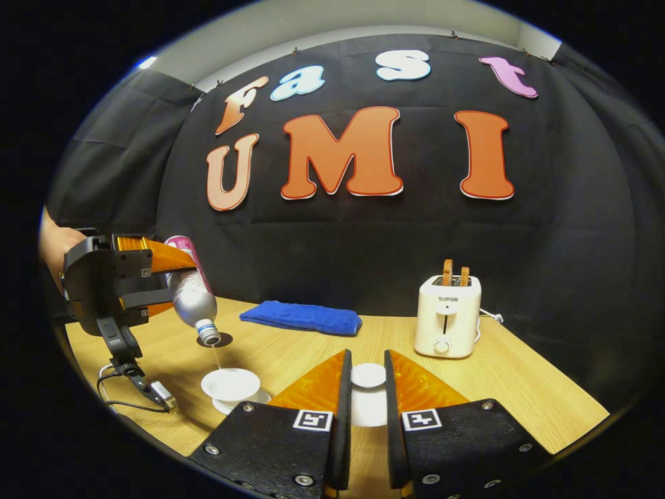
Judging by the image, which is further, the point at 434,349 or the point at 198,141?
the point at 198,141

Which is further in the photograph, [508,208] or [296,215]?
[296,215]

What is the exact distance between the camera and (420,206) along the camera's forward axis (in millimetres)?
545

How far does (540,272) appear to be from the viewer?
445mm

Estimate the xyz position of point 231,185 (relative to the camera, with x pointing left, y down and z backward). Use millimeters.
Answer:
(401, -279, -770)

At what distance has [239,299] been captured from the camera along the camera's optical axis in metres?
0.81

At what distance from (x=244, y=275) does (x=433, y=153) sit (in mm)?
768

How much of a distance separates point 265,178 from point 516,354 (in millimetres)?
877

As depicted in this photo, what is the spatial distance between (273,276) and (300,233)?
0.20m

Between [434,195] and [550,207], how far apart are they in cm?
38.5

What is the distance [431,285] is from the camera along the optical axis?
0.39m

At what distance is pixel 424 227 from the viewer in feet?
1.81

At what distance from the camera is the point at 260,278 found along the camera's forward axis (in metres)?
0.76

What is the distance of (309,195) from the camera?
640mm

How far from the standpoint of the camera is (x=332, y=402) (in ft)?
0.27

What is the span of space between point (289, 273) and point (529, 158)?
2.824ft

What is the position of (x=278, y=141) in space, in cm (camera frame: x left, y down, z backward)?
(19.9, -41.7, -66.4)

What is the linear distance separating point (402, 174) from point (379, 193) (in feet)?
0.28

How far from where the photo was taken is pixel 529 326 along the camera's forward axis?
1.533ft

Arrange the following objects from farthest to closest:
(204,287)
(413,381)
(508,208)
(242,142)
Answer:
(242,142)
(508,208)
(204,287)
(413,381)

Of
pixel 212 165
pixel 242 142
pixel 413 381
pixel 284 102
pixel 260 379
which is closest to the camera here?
pixel 413 381

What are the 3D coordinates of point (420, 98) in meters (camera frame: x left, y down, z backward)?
(-0.234, -0.512, -0.475)
